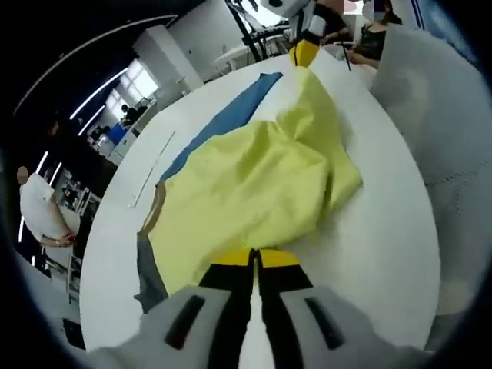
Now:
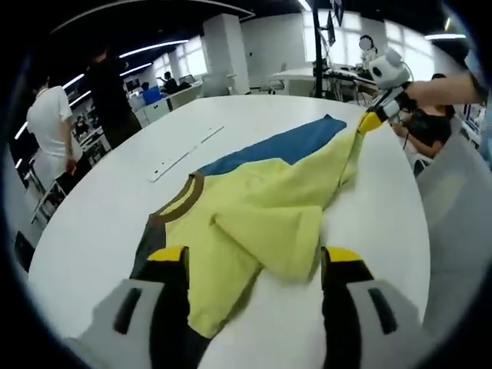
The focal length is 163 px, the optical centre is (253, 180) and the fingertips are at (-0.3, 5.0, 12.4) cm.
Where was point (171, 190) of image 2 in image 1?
[147, 206]
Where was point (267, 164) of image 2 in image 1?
[207, 146]
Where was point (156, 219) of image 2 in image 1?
[141, 234]
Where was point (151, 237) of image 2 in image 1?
[142, 250]
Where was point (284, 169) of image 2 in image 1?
[221, 142]
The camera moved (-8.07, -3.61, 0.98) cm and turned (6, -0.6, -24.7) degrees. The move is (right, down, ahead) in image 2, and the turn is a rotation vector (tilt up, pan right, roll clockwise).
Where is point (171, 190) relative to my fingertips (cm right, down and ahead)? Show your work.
In image 1: (147, 206)
Lens distortion: too large to triangulate
Estimated depth ≈ 30.1 cm
Right of the camera ≈ -16.7 cm
Down from the camera ≈ 2.0 cm
From the fingertips = (right, down, depth) - fingertips = (-16.7, 2.0, 30.1) - (-0.3, 5.0, 12.4) = (-16.4, -3.0, 17.7) cm
If I closed now, would that point be between the fingertips? no
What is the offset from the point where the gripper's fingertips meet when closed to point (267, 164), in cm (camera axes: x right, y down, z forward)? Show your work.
In image 1: (207, 146)
Lens distortion: small
Corrected for the turn = (207, 146) rotated by (-6, 0.6, 24.7) degrees = (224, 148)
Parallax in x = 224 - 267 = -43 px
Pixels from centre = 224 - 253 = -29 px
Depth = (focal length · move right - pixels from centre · move ahead) / parallax = (163 · (-8.07) - (-29) · 0.98) / (-43) = (-1315.41 - (-28.42)) / (-43) = -1286.99 / (-43) = 29.9 cm
Right of the camera = (x - centre x) · depth / focal length = (267 - 253) · 29.9 / 163 = 2.6 cm
Down from the camera = (y - centre y) · depth / focal length = (164 - 180) · 29.9 / 163 = -2.9 cm
From the fingertips = (right, down, depth) - fingertips = (2.6, -2.9, 29.9) - (-0.3, 5.0, 12.4) = (2.9, -7.9, 17.5) cm
If I closed now, would that point be between the fingertips? no
